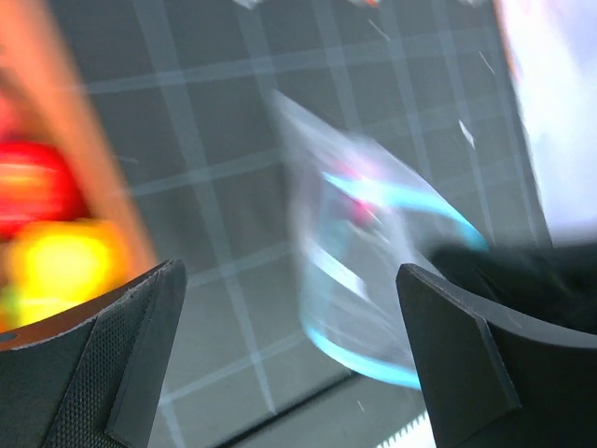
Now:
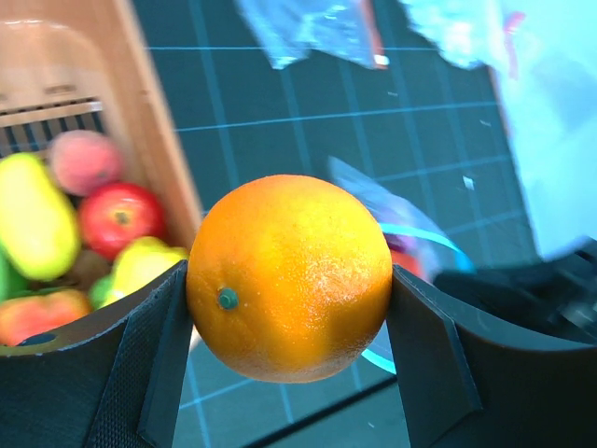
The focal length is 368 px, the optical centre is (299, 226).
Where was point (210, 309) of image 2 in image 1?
moved
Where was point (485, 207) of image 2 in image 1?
[486, 166]
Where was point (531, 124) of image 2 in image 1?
[541, 69]
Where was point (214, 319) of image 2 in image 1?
moved
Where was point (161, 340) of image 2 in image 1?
on the gripper
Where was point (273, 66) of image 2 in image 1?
[238, 2]
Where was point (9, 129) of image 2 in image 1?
out of view
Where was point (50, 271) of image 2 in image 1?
out of view
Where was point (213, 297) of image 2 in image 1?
moved
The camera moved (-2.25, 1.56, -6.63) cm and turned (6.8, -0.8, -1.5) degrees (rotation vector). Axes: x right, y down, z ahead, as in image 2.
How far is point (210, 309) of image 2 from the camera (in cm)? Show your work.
Same point in image 1: it moved, so can't triangulate
Depth ≈ 11.4 cm
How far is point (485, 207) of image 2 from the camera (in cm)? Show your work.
Same point in image 1: (486, 166)
Lens distortion: small
Corrected for the turn = (486, 166) rotated by (-6.8, 0.8, 1.5) degrees = (491, 215)
Shift in y = 215 - 207 = 8 px, too small to triangulate
Depth ≈ 66.3 cm
